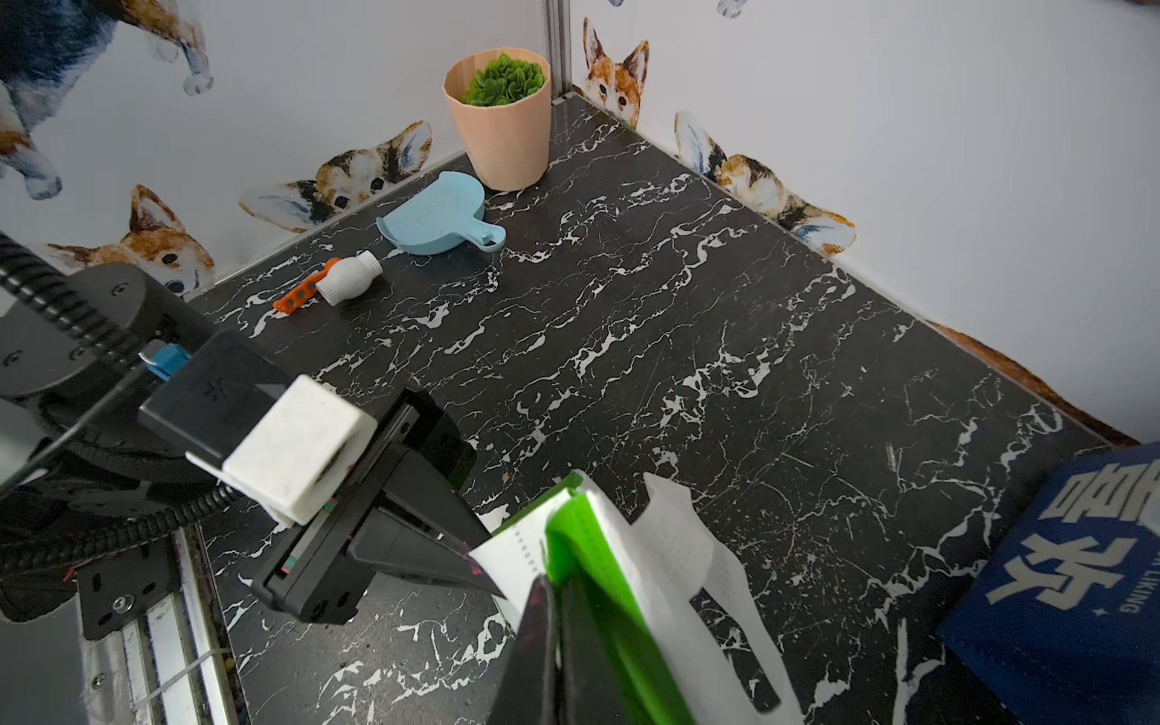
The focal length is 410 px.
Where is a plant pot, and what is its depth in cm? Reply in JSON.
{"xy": [505, 134], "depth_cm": 49.6}
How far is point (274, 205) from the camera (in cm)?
59.2
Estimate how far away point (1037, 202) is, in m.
0.342
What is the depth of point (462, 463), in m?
0.234
